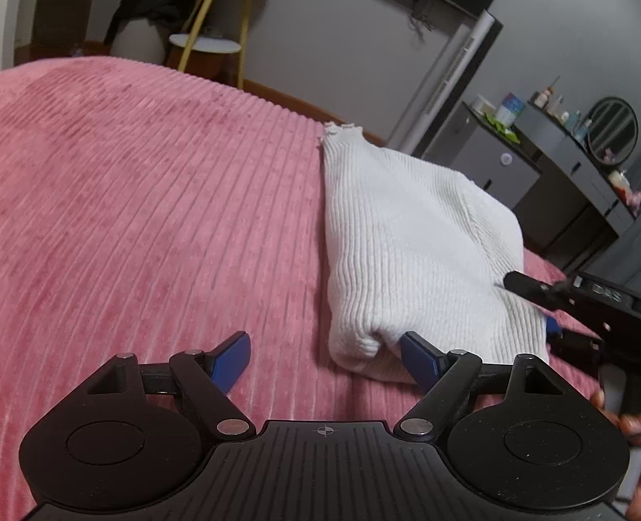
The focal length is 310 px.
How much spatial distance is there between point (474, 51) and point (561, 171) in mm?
987

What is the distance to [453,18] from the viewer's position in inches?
44.37

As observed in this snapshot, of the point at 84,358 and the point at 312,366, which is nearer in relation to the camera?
the point at 84,358

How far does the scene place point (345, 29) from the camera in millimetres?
1319

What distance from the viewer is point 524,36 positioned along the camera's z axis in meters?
1.010

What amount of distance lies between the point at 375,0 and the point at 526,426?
1790 millimetres

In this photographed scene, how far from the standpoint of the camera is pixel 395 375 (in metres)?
0.181

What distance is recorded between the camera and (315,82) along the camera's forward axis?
5.099 feet

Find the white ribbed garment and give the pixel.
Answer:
[411, 253]

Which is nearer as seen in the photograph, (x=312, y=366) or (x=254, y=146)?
(x=312, y=366)

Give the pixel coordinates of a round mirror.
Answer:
(613, 132)

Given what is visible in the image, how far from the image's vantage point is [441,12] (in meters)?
1.124

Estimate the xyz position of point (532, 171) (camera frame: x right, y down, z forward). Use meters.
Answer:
(0.967, -0.408, 1.150)

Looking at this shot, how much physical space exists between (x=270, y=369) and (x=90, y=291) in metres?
0.123

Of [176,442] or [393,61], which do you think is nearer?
[176,442]

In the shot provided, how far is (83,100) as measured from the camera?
0.841 feet

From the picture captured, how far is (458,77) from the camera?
1.124m

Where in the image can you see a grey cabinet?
(496, 169)

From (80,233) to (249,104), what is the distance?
29.0 cm

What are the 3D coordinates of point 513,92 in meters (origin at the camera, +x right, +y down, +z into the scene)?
(1.011, -0.885, 1.234)
